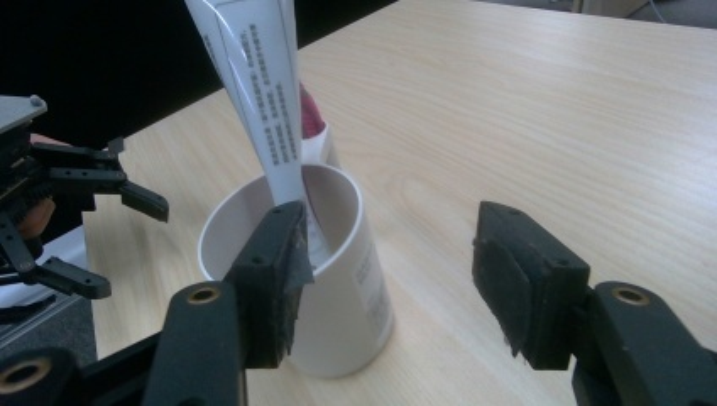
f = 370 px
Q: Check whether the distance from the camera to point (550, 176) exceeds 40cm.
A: no
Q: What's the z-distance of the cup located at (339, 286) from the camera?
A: roughly 15.3cm
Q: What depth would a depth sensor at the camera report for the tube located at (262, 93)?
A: roughly 14.5cm
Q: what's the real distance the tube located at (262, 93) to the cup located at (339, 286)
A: roughly 8.4cm
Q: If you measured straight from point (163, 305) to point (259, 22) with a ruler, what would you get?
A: roughly 22.7cm
